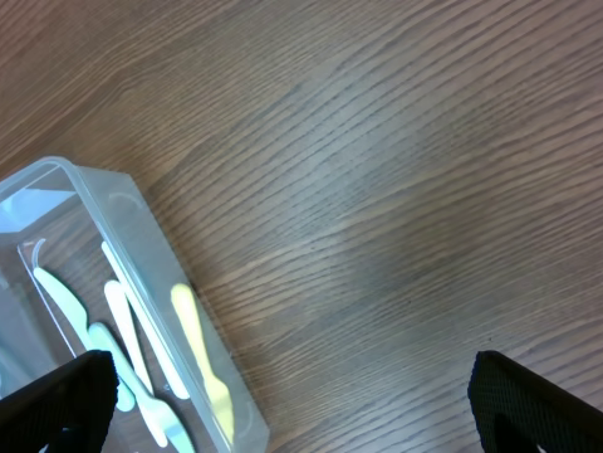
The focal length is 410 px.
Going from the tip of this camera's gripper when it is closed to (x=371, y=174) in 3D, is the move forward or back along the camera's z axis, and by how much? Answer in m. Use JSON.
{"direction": "forward", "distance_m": 0.259}

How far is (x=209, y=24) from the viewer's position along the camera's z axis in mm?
364

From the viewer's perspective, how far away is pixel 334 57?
349 millimetres

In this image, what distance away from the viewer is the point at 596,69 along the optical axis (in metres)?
0.318

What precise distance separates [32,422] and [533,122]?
367 millimetres

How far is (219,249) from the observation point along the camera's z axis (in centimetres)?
38.5

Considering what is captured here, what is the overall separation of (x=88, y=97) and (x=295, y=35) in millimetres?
212

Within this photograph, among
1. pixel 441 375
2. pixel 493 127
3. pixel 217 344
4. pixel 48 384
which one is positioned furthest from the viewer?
pixel 217 344

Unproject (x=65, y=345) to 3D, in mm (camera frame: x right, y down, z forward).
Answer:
(-252, 127, 424)

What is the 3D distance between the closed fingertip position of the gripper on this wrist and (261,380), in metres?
0.319

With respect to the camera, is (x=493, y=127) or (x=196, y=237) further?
(x=196, y=237)

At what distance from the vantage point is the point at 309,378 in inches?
15.06

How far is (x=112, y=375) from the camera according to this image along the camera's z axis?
9.3 centimetres

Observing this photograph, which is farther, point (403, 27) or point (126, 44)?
point (126, 44)

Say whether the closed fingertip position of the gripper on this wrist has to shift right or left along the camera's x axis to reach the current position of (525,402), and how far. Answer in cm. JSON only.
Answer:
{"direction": "right", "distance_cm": 4.4}

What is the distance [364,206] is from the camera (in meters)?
0.358

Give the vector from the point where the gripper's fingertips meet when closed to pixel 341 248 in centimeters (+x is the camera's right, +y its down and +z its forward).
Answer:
(3.9, -1.5, 27.0)

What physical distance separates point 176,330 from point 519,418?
0.997ft

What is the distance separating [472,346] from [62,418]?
13.63 inches

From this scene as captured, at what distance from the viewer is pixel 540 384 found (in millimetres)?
75

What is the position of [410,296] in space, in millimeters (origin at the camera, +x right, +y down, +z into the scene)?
(94, 61, 359)

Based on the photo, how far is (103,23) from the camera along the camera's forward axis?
38.1 centimetres

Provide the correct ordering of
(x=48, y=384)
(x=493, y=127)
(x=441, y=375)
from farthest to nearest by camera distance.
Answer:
1. (x=441, y=375)
2. (x=493, y=127)
3. (x=48, y=384)

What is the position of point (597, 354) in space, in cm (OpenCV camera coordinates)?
(24.1, 10.4, 33.8)

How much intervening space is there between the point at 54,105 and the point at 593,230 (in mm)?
502

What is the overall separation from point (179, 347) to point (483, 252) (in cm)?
25.9

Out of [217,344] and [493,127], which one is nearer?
[493,127]
